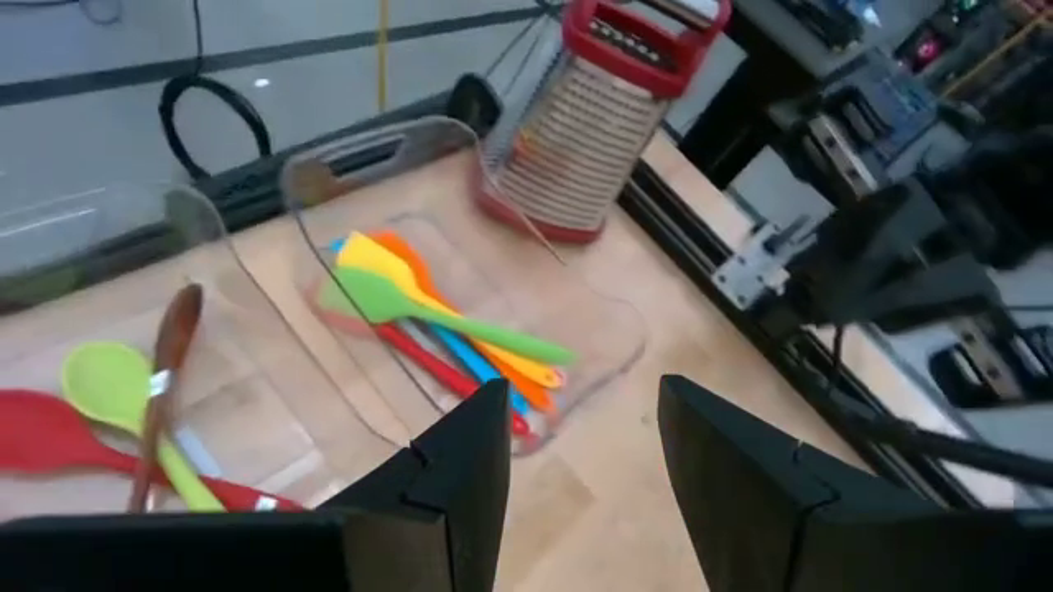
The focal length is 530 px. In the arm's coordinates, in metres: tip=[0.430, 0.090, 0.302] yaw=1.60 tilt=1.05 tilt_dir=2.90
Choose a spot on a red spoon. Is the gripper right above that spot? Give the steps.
Red spoon: at (48, 431)
Going straight down, the gripper lands: below the image
Offset right in the image ≈ -0.180 m
Offset up in the image ≈ 0.068 m
Image right, in the arm's axes = (cos(yaw), sin(yaw)) = (cos(1.60), sin(1.60)) = (-0.029, 1.000)
Image up, in the arm's axes = (-sin(yaw), cos(yaw)) = (-1.000, -0.029)
Move = offset right × image right + offset up × image up = -0.180 × (-0.029, 1.000) + 0.068 × (-1.000, -0.029) = (-0.063, -0.182) m
Goal = tip + move = (0.430, 0.090) + (-0.063, -0.182) = (0.367, -0.092) m
Length of the move = √((-0.063)² + (-0.182)²) = 0.193 m
Lined up (within 0.02 m)? 0.193 ≥ 0.02, so no
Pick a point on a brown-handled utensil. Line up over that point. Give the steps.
Brown-handled utensil: at (165, 370)
Going straight down, the gripper lands: below the image
Offset right in the image ≈ -0.135 m
Offset up in the image ≈ 0.107 m
Image right, in the arm's axes = (cos(yaw), sin(yaw)) = (cos(1.60), sin(1.60)) = (-0.029, 1.000)
Image up, in the arm's axes = (-sin(yaw), cos(yaw)) = (-1.000, -0.029)
Move = offset right × image right + offset up × image up = -0.135 × (-0.029, 1.000) + 0.107 × (-1.000, -0.029) = (-0.103, -0.138) m
Goal = tip + move = (0.430, 0.090) + (-0.103, -0.138) = (0.327, -0.048) m
Length of the move = √((-0.103)² + (-0.138)²) = 0.172 m
Already lined up (within 0.02 m)? 0.172 ≥ 0.02, so no
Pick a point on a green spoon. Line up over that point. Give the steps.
Green spoon: at (114, 387)
Going straight down, the gripper lands: below the image
Offset right in the image ≈ -0.157 m
Offset up in the image ≈ 0.095 m
Image right, in the arm's axes = (cos(yaw), sin(yaw)) = (cos(1.60), sin(1.60)) = (-0.029, 1.000)
Image up, in the arm's axes = (-sin(yaw), cos(yaw)) = (-1.000, -0.029)
Move = offset right × image right + offset up × image up = -0.157 × (-0.029, 1.000) + 0.095 × (-1.000, -0.029) = (-0.090, -0.160) m
Goal = tip + move = (0.430, 0.090) + (-0.090, -0.160) = (0.340, -0.070) m
Length of the move = √((-0.090)² + (-0.160)²) = 0.184 m
Already lined up (within 0.02 m)? 0.184 ≥ 0.02, so no
